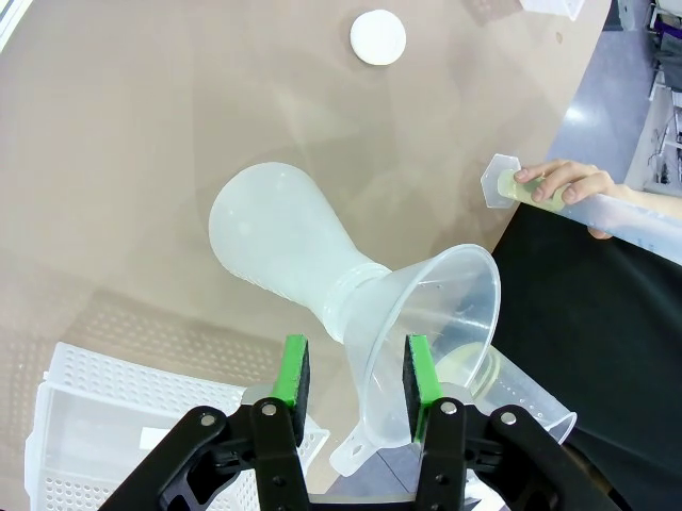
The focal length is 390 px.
Would you say the funnel @ (x=437, y=331) or pixel (x=529, y=66) is farther from the camera?
Pixel (x=529, y=66).
Quick one: depth of pixel (x=71, y=383)?
About 23.1 cm.
What's the camera's distance to pixel (x=423, y=361)?
About 12.7 cm.
Roughly how far is the funnel @ (x=437, y=331) from pixel (x=282, y=171) in the actual scene?
About 18.8 cm.
What's the distance from my viewpoint to pixel (x=603, y=229)?
About 29.4 cm.
Next, the distance between pixel (x=618, y=121) and pixel (x=603, y=229).
About 297.0 cm.
